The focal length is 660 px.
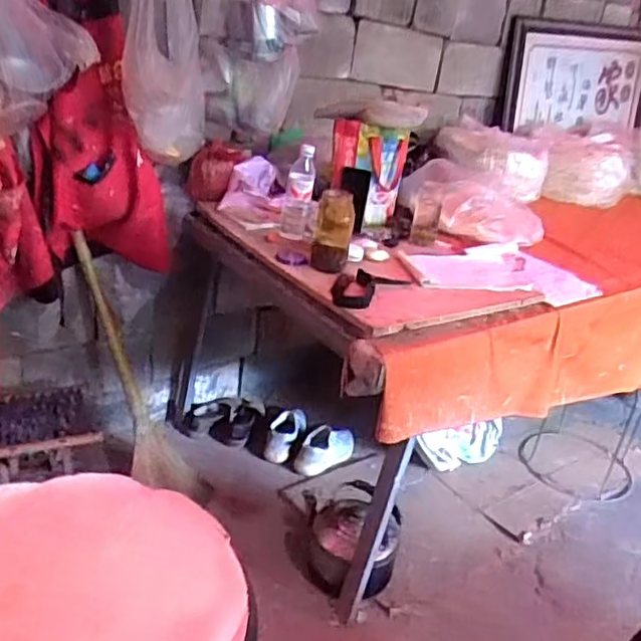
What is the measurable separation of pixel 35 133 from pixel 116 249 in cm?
46.9

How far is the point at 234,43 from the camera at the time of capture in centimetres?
147.0

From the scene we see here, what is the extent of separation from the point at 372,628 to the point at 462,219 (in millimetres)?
1180

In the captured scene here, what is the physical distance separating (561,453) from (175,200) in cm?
173.7

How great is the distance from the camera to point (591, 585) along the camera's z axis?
1972mm

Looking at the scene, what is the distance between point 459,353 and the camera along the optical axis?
1391mm

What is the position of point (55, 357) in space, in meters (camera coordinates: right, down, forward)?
(-0.791, 0.110, 1.971)

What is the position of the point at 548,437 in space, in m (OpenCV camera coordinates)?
(0.898, 0.462, 2.606)

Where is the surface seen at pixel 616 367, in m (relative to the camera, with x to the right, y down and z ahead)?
(0.863, 0.136, 1.925)

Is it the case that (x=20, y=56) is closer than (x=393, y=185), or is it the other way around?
(x=20, y=56)

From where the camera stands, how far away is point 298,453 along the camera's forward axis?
2234mm

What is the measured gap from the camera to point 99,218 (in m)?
1.69

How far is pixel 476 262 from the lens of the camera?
1.76m

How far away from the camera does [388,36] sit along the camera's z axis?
2363mm

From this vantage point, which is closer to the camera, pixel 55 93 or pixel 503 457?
pixel 55 93

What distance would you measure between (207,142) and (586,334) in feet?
3.75

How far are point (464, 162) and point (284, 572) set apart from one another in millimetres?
1532

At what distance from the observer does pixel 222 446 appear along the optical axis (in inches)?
89.51

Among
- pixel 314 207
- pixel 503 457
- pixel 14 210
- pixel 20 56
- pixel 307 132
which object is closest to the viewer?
pixel 20 56

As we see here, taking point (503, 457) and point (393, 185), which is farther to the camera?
point (503, 457)

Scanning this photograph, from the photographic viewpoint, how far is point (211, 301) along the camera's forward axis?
2164 mm

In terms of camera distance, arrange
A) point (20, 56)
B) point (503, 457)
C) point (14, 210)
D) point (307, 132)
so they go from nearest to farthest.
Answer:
point (20, 56)
point (14, 210)
point (307, 132)
point (503, 457)

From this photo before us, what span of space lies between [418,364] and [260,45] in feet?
2.59
